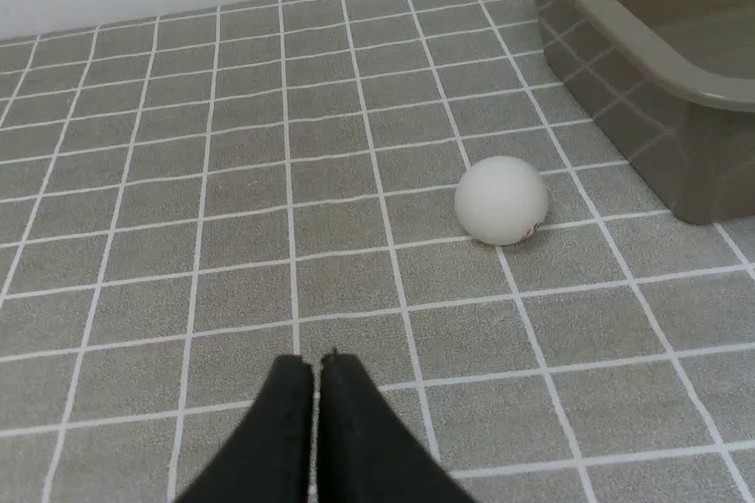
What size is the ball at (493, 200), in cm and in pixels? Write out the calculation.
Physical size ≈ 3.9 cm
Edge pixels: (455, 200), (547, 200)
Size in pixels = 547 − 455 = 92 px
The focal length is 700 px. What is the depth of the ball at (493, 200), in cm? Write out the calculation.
Depth = focal length × physical size ÷ size in pixels = 700 × 3.9 ÷ 92 = 29.7 cm
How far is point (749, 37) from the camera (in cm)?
41.9
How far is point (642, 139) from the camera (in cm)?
32.4
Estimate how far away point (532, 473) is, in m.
0.243
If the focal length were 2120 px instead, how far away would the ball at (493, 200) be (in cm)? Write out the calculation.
Depth = focal length × physical size ÷ size in pixels = 2120 × 3.9 ÷ 92 = 89.9 cm
